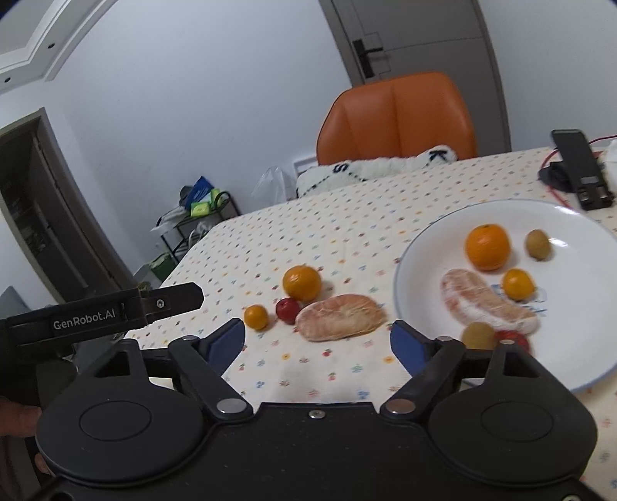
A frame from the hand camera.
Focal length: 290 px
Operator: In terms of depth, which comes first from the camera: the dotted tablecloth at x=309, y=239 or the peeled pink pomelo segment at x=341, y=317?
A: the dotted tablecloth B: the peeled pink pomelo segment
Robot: B
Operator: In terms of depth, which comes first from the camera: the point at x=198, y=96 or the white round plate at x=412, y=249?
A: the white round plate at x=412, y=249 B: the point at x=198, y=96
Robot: A
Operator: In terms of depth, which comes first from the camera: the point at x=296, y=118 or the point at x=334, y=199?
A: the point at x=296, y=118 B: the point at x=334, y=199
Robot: B
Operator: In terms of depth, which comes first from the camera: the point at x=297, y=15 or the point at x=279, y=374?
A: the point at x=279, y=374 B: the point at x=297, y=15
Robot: A
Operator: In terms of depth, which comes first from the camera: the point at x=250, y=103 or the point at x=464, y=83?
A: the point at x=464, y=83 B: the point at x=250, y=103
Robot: A
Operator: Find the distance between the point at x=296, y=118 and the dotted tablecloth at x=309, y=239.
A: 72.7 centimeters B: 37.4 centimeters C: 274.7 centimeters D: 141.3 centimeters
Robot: D
